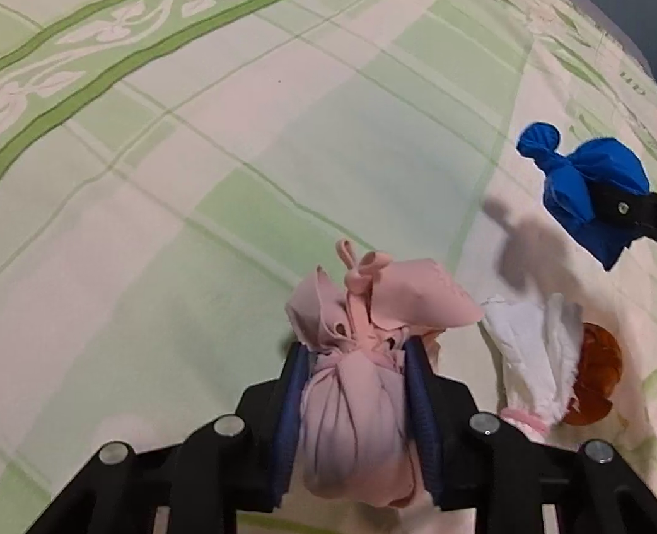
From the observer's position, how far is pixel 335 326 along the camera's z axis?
114 mm

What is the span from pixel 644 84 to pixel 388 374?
0.807 m

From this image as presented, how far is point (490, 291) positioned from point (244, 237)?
136 millimetres

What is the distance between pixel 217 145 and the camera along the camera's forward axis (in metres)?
0.191

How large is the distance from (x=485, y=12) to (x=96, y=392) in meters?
0.519

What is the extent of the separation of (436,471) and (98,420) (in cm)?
12.2

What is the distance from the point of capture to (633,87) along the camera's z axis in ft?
1.587

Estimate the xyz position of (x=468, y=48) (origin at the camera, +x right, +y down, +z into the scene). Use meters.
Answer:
(0.136, -0.217, 0.322)

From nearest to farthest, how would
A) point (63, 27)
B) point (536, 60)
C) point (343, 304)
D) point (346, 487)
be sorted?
point (346, 487) < point (343, 304) < point (63, 27) < point (536, 60)

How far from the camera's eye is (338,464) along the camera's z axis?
0.092 meters

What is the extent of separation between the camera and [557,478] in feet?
0.195

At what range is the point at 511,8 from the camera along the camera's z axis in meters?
0.418

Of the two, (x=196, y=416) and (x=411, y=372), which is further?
(x=196, y=416)

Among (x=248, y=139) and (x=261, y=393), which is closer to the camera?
(x=261, y=393)

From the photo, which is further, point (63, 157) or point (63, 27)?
point (63, 27)

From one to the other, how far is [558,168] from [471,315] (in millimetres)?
114

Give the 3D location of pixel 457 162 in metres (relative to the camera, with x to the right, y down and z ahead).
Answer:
(0.086, -0.070, 0.244)

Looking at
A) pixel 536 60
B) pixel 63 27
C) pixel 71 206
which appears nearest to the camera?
pixel 71 206

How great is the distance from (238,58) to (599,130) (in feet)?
1.274

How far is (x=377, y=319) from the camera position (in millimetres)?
115

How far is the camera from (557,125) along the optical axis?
12.44 inches

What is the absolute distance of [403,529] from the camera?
0.136 meters

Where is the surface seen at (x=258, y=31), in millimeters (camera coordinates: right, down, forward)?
(-54, -172, 245)
